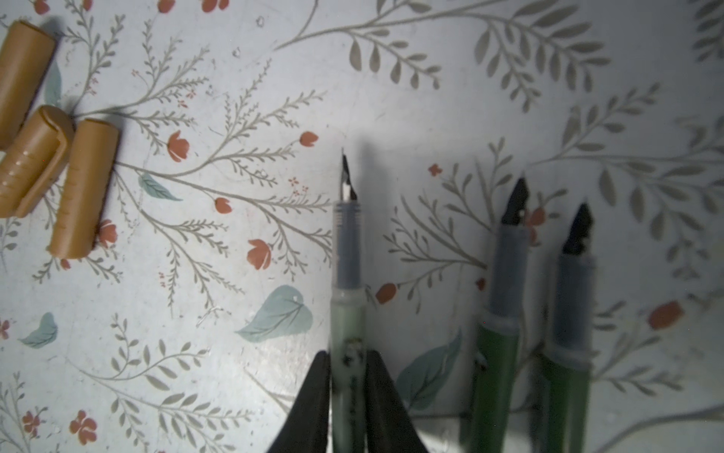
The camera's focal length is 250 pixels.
Estimate the straight-line distance from the gripper tips to the pale green pen seen at (348, 343). A rough figure will do. Answer in a sentence. -> The distance from the fingertips to the pale green pen seen at (348, 343) is 23 millimetres.
Find how much the slim green pen seen at (496, 353) is above or below the end effector axis, per the wrist camera. A rough figure will do. Answer in a sentence. -> The up/down move of the end effector in its own frame that lines it up with the slim green pen seen at (496, 353) is 18 millimetres up.
Left of the end effector or right of it, where's the slim green pen seen at (496, 353)? Answer in a sentence. -> The lateral correction needed for the slim green pen seen at (496, 353) is to the right.
